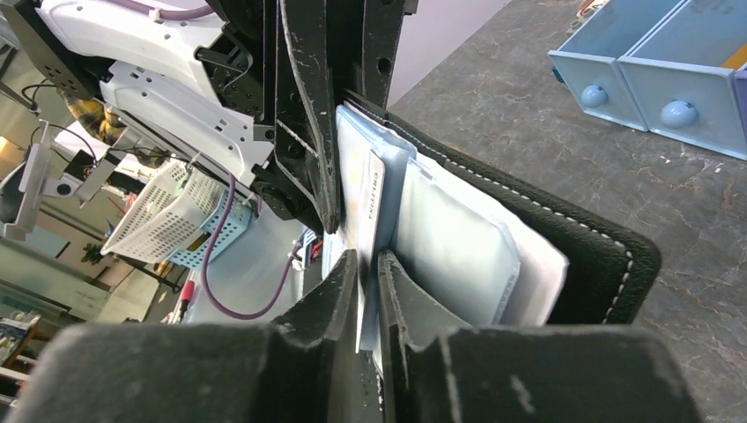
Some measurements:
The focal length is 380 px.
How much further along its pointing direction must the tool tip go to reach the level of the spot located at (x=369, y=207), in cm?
0.6 centimeters
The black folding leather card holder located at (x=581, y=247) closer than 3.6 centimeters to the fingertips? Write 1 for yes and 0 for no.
0
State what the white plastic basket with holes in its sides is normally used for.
It is normally used for storing and carrying items.
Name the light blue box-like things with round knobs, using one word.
Drawers
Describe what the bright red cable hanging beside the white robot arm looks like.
The cable hanging beside the white robot arm is purple, not bright red.
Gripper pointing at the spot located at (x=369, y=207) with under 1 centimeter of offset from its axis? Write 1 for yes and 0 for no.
0
